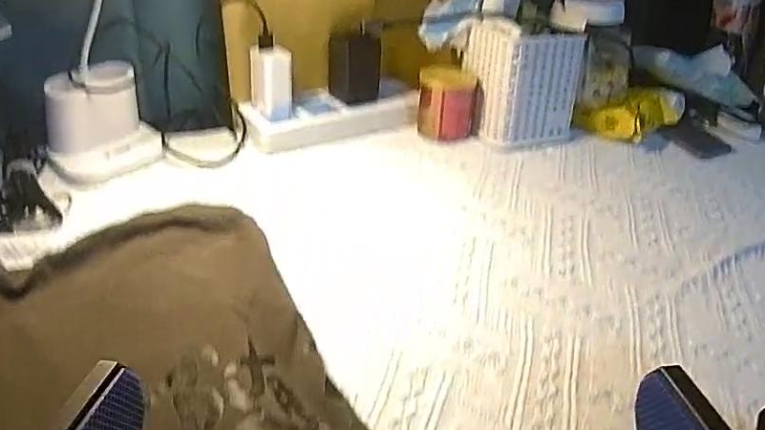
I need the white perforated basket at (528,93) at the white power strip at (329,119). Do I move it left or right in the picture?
left
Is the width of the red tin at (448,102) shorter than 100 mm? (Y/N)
Y
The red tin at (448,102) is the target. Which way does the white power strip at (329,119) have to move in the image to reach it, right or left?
right
